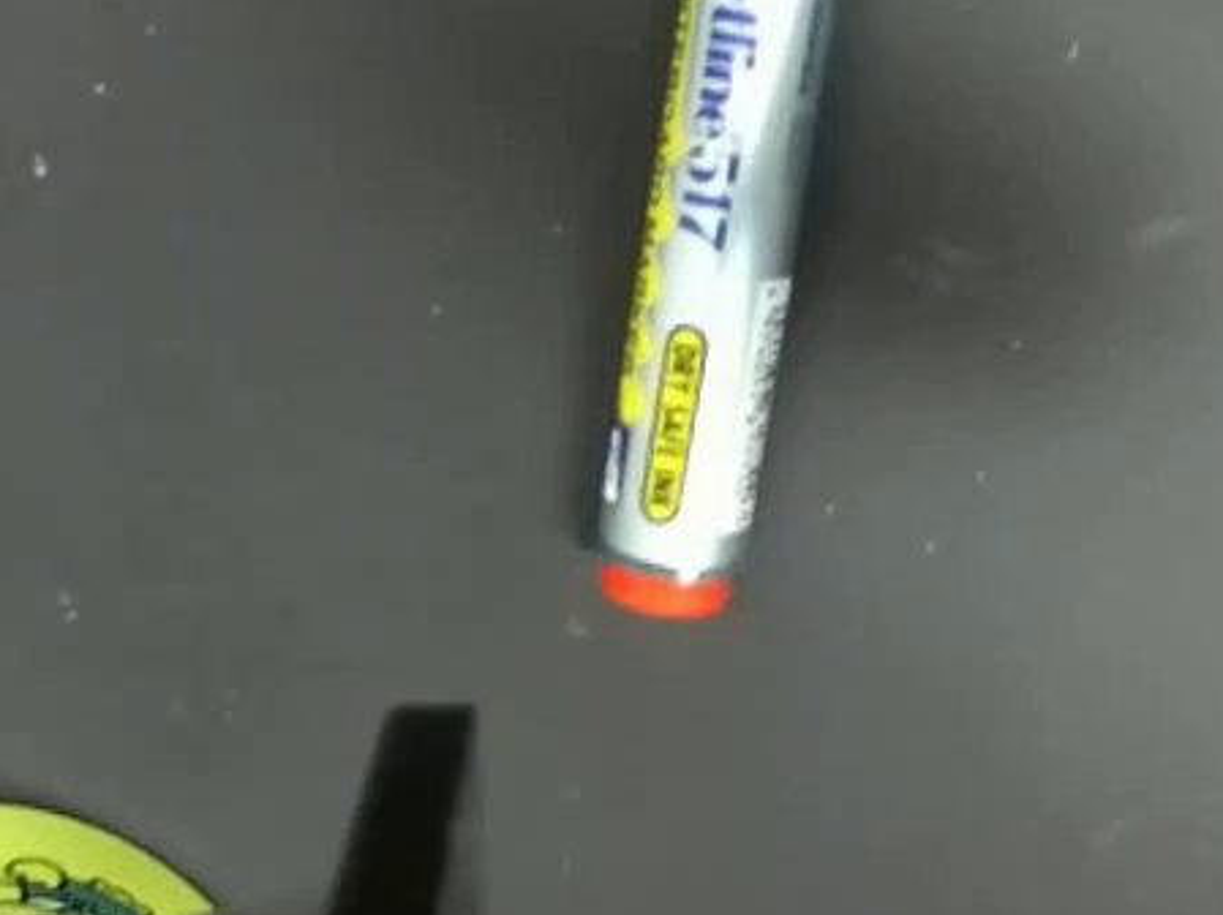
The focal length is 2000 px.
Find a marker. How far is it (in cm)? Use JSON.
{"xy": [723, 382], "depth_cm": 24.1}
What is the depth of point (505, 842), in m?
0.284
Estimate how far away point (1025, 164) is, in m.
0.255
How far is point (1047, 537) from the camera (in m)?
0.271
